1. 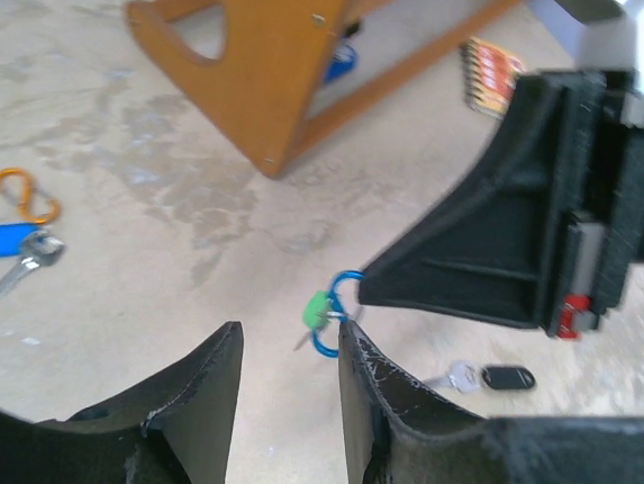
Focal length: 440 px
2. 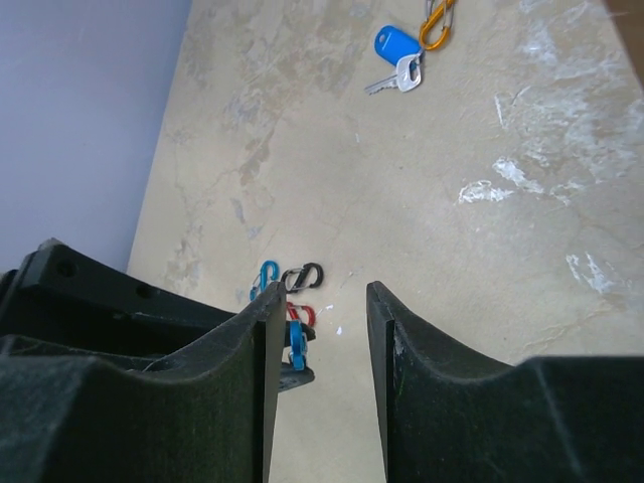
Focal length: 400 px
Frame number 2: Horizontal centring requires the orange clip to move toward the left.
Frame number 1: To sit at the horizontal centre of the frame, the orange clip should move right.
